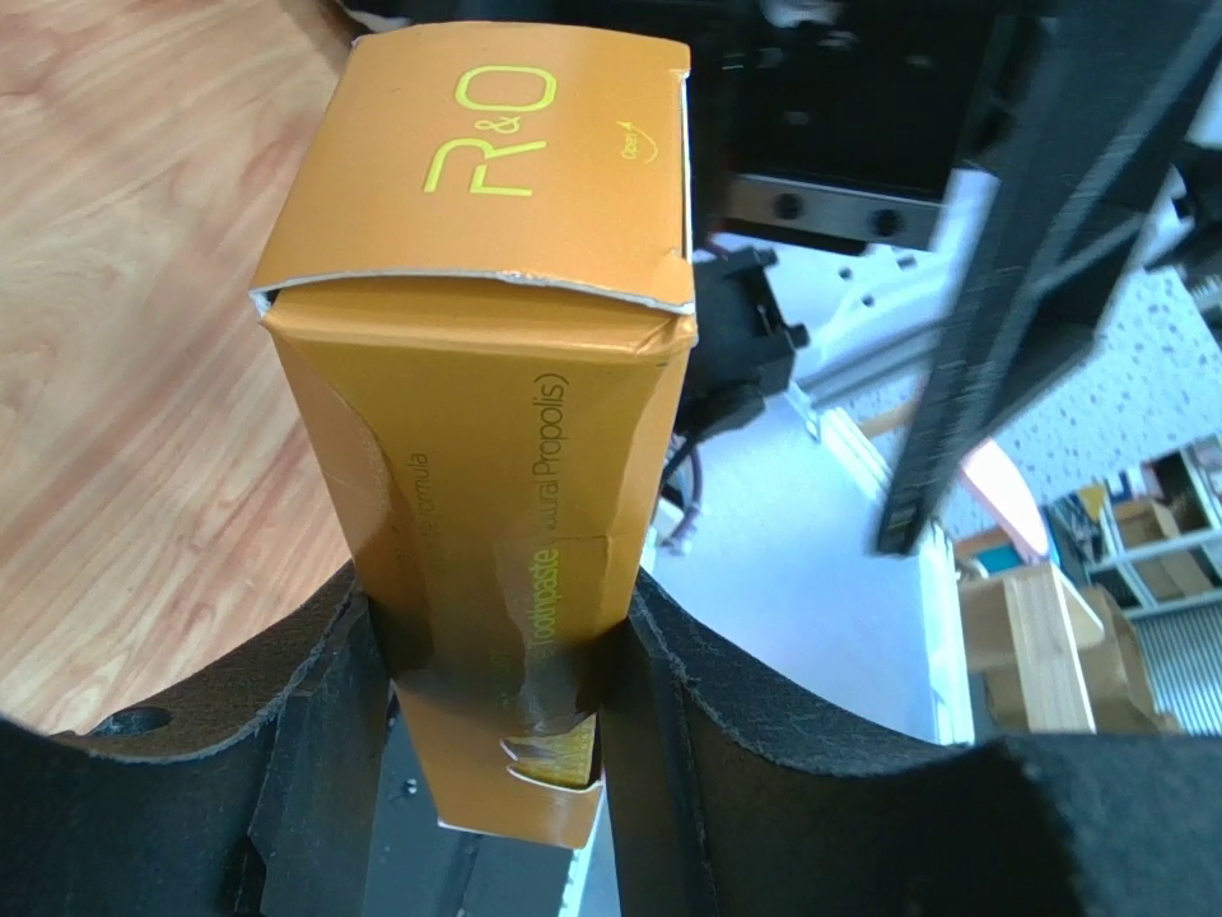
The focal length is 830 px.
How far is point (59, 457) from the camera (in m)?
0.31
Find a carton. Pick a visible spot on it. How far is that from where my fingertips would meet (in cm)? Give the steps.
Where the fingertips would meet: at (496, 572), depth ≈ 14.9 cm
Carton: at (474, 282), depth ≈ 6.9 cm
Ahead = object depth - fingertip depth = 6.9 - 14.9 = -8.0 cm
Right of the fingertips ≈ -0.1 cm
Down from the fingertips ≈ -3.4 cm
Straight-line distance = sqrt(ahead^2 + right^2 + down^2) = sqrt((-8.0)^2 + (-0.1)^2 + (-3.4)^2) = 8.7 cm
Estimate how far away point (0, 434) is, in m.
0.30
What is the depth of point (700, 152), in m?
0.17
